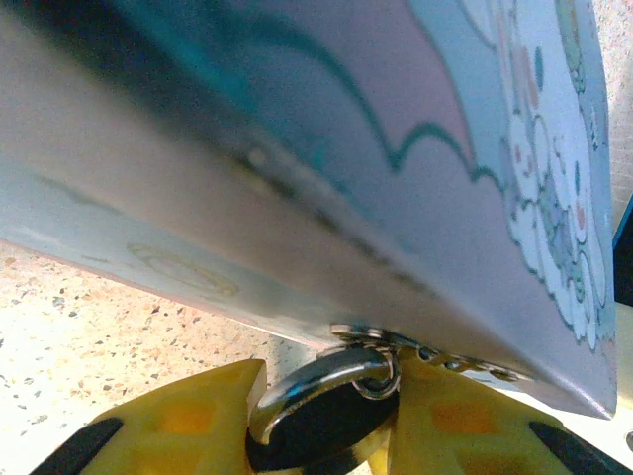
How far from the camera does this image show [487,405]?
0.067 metres

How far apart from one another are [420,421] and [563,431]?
2.2 centimetres

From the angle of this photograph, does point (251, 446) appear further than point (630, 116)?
No

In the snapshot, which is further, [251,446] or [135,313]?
[135,313]

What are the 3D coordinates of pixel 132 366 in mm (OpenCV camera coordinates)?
(-67, 47, 140)

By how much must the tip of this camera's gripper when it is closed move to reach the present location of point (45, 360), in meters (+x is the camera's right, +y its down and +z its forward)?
(-0.087, 0.005, 0.028)

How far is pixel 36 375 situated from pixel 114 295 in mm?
33

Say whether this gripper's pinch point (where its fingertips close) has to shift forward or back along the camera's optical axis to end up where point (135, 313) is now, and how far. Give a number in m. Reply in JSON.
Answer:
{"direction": "forward", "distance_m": 0.041}

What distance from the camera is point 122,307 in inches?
5.15

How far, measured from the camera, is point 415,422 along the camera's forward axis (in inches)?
2.45

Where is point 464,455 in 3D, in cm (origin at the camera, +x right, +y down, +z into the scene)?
(2.2, 3.2, 5.6)

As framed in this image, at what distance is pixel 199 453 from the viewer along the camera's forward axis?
0.183 feet

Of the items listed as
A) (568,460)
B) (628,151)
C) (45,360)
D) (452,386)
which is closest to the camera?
(568,460)

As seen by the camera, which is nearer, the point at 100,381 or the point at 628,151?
the point at 100,381

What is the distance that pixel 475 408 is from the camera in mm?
68

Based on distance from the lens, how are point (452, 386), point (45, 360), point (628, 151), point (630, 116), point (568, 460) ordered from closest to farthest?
point (568, 460), point (452, 386), point (45, 360), point (630, 116), point (628, 151)

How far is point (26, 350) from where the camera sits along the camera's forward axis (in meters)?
0.117

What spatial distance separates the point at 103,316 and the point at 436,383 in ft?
0.357

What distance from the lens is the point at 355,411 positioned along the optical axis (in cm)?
7.3

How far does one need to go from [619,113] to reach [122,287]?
0.458 meters

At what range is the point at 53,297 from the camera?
0.384ft

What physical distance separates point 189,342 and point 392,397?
0.102 meters

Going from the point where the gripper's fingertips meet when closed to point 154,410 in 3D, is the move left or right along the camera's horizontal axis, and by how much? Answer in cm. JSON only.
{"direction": "left", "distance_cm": 2.9}

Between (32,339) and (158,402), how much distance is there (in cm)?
7.6

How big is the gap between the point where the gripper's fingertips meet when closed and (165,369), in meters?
0.084

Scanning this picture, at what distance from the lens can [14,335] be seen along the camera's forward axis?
0.114 metres

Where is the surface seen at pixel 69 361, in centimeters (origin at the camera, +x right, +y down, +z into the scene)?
(-8.1, 4.1, 12.6)
